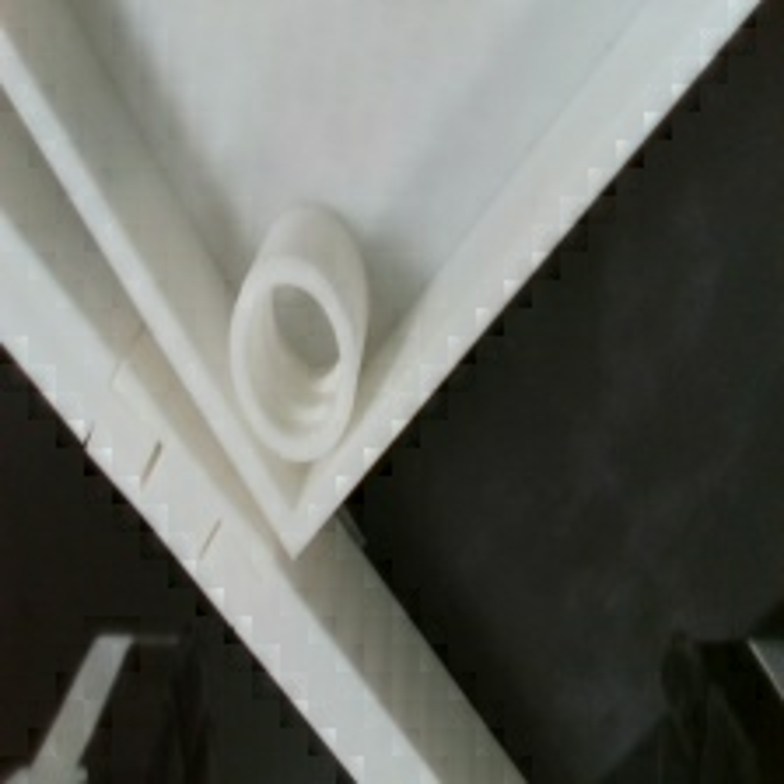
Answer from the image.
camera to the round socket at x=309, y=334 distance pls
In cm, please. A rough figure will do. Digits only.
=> 16
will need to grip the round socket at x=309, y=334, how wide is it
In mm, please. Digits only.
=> 33
